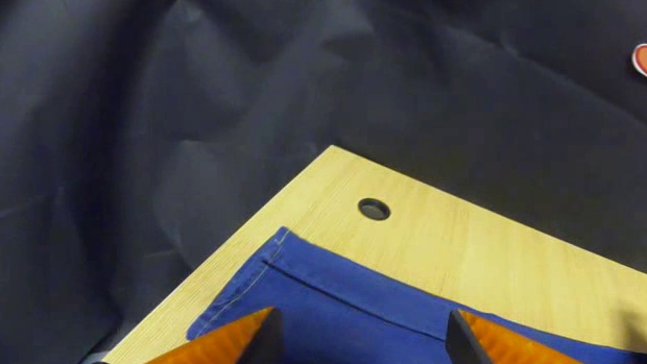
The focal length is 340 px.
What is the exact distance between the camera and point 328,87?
59.7cm

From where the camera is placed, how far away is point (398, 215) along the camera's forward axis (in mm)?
560

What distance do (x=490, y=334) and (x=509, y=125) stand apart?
46.2 centimetres

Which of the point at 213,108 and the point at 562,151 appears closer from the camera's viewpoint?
the point at 562,151

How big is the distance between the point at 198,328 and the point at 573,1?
663 millimetres

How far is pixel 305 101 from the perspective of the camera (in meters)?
0.631

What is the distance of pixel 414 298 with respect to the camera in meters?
0.400

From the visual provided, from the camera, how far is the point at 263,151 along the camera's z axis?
0.714 meters

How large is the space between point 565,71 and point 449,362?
47.9cm

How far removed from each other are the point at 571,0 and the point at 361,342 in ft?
1.889

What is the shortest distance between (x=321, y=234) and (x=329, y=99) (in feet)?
0.959

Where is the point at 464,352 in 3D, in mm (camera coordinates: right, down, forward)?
(56, 81, 112)

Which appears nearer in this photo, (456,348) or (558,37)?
(456,348)

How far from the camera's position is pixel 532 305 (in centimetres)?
42.5

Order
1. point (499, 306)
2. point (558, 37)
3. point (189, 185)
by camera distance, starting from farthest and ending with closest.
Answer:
1. point (189, 185)
2. point (499, 306)
3. point (558, 37)

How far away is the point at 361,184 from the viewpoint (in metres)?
0.618

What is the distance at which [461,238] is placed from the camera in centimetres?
53.9

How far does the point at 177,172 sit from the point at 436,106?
57.5cm

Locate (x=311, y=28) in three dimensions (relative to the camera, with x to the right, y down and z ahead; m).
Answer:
(-0.029, -0.306, 0.533)

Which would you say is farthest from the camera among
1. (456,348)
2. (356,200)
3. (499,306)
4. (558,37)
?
(356,200)

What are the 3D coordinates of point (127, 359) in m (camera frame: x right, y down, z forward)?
(-0.209, 0.203, 0.254)

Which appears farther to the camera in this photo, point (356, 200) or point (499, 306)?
point (356, 200)

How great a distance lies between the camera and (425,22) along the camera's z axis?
440 mm
